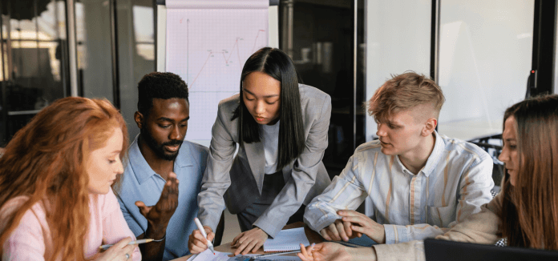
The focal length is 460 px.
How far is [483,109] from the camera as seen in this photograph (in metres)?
3.48

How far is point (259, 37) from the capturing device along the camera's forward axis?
2.90 m

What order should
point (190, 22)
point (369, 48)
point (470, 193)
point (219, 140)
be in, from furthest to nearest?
1. point (369, 48)
2. point (190, 22)
3. point (219, 140)
4. point (470, 193)

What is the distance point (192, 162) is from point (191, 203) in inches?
7.0

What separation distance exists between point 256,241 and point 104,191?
504 millimetres

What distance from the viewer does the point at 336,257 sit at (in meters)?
1.29

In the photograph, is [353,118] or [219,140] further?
[353,118]

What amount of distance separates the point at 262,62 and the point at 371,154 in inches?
22.2

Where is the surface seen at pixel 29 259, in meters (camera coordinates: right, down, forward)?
(-0.57, 0.30, 1.05)

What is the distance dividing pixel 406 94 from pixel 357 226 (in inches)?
19.6

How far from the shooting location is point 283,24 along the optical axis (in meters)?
4.30

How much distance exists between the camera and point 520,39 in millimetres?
3144

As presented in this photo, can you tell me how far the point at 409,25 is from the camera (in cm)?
376

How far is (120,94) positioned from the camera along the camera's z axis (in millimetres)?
4620

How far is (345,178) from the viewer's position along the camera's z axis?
1.81 m

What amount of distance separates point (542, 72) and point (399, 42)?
1.15 metres

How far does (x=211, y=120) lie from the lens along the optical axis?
2958mm

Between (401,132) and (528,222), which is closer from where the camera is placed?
(528,222)

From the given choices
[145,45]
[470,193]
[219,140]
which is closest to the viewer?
[470,193]

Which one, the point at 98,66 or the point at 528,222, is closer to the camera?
the point at 528,222

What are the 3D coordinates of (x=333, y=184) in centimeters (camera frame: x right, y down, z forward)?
(21, 21, 182)

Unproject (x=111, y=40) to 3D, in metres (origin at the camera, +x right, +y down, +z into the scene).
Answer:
(-1.67, -0.90, 4.61)

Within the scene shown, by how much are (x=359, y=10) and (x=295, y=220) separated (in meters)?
2.29
